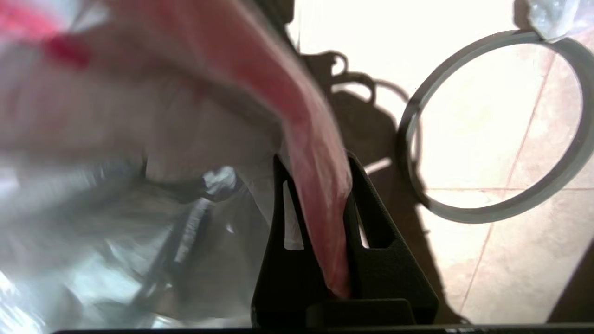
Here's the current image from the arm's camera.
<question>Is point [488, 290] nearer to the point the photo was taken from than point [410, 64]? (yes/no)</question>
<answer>No.</answer>
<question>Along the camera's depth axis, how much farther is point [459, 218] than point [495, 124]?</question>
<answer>2.6 in.</answer>
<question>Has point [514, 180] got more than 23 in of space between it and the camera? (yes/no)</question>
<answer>No.</answer>
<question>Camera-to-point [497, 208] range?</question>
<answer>17.1 in.</answer>
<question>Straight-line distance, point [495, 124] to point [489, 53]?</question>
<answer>3.5 in.</answer>
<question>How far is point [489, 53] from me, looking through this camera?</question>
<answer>13.2 in.</answer>
